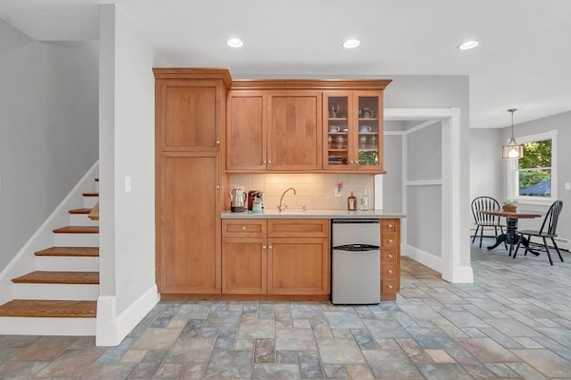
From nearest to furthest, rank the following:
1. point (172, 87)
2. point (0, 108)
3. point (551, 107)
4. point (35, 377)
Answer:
point (35, 377) → point (0, 108) → point (172, 87) → point (551, 107)

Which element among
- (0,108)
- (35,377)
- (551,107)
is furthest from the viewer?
(551,107)

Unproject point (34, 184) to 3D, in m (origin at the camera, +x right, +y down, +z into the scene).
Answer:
(-2.34, -0.05, 2.93)

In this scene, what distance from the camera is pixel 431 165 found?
15.1ft

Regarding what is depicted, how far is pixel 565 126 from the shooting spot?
5928mm

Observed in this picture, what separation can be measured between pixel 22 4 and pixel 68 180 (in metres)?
1.71

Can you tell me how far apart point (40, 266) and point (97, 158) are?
159cm

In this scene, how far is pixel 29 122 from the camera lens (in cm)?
286

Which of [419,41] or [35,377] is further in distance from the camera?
[419,41]

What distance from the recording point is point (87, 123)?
3.80 m

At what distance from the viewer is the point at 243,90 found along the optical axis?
3532 millimetres

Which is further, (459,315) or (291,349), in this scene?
(459,315)

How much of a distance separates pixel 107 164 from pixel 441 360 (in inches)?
110

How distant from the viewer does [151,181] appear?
315cm

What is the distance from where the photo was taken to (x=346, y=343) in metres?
2.40

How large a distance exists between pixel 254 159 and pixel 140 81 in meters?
1.36

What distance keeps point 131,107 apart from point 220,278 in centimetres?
184

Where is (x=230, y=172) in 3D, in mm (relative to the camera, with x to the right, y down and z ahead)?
(-613, -199, 3518)

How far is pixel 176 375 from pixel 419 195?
4.27 meters

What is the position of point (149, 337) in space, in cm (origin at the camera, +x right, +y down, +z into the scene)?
(-107, 116, 248)

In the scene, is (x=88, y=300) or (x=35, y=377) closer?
(x=35, y=377)

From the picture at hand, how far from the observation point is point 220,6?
8.01 feet

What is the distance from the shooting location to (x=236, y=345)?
237 cm
